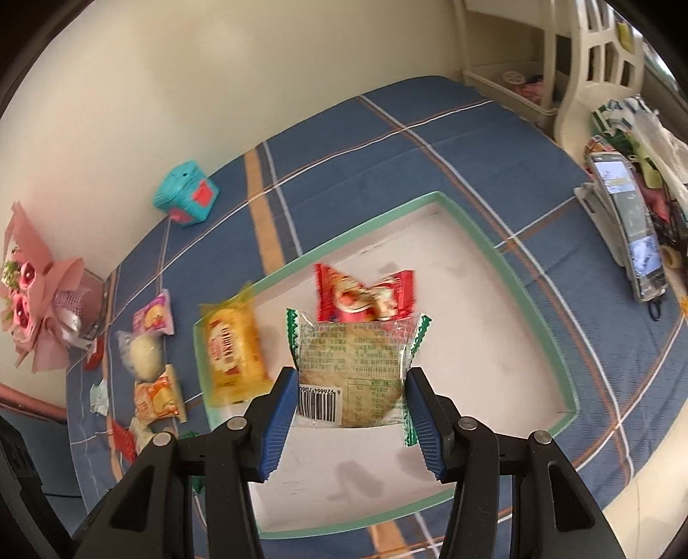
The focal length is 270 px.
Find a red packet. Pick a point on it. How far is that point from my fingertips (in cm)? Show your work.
Where the fingertips would meet: at (350, 376), depth ≈ 12.9 cm
Red packet: at (345, 299), depth ≈ 18.8 cm
Forward = object depth - fingertip depth = 18.8 - 12.9 = 5.9 cm
Right of the fingertips ≈ -0.4 cm
Down from the fingertips ≈ -3.9 cm
Total distance = sqrt(forward^2 + right^2 + down^2) = sqrt(5.9^2 + (-0.4)^2 + (-3.9)^2) = 7.1 cm
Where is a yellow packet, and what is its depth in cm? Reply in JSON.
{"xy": [240, 377], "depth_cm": 20.0}
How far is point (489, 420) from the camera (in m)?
0.172
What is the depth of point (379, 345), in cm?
11.5
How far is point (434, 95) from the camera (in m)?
0.334
